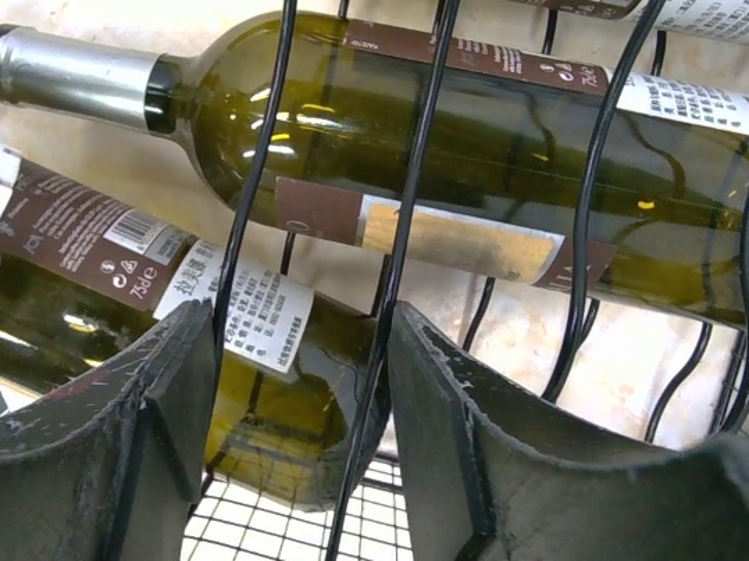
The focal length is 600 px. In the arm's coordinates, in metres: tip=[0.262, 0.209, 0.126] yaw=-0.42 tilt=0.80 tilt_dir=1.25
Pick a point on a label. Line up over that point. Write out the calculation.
Label: at (271, 303)
Where the gripper would land: (330, 260)
Offset right in the image ≈ -0.013 m
Offset up in the image ≈ -0.003 m
Image right, in the arm's axes = (cos(yaw), sin(yaw)) = (cos(-0.42), sin(-0.42)) = (0.913, -0.408)
Image up, in the arm's axes = (-sin(yaw), cos(yaw)) = (0.408, 0.913)
Move = offset right * image right + offset up * image up = -0.013 * (0.913, -0.408) + (-0.003) * (0.408, 0.913) = (-0.013, 0.003) m
New position = tip + move = (0.262, 0.209) + (-0.013, 0.003) = (0.249, 0.212) m
Length of the move = sqrt((-0.013)^2 + 0.003^2) = 0.013 m
Already lined up (within 0.02 m)? 0.013 < 0.02, so yes
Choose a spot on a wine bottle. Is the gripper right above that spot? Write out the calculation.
Wine bottle: at (520, 99)
Where the gripper would land: (330, 260)
Offset right in the image ≈ 0.060 m
Offset up in the image ≈ 0.057 m
Image right, in the arm's axes = (cos(yaw), sin(yaw)) = (cos(-0.42), sin(-0.42)) = (0.913, -0.408)
Image up, in the arm's axes = (-sin(yaw), cos(yaw)) = (0.408, 0.913)
Move = offset right * image right + offset up * image up = 0.060 * (0.913, -0.408) + 0.057 * (0.408, 0.913) = (0.078, 0.028) m
New position = tip + move = (0.262, 0.209) + (0.078, 0.028) = (0.340, 0.237) m
Length of the move = sqrt(0.078^2 + 0.028^2) = 0.083 m
Lined up (within 0.02 m)? 0.083 >= 0.02, so no
